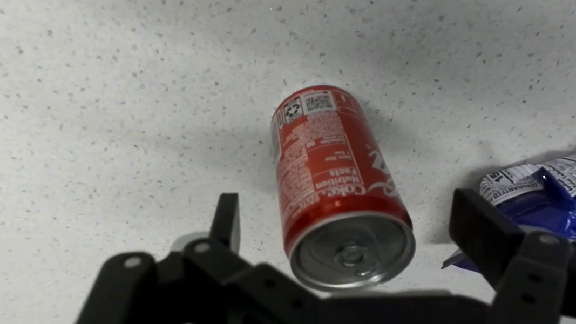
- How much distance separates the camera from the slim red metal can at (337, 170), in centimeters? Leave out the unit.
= 17.0
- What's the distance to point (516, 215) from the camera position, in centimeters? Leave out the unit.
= 24.0
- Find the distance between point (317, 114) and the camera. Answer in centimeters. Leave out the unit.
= 20.5
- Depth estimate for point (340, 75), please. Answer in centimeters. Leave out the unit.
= 22.9
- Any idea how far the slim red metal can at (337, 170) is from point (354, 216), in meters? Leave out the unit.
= 0.024
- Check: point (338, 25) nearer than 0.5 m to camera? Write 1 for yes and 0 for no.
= 1
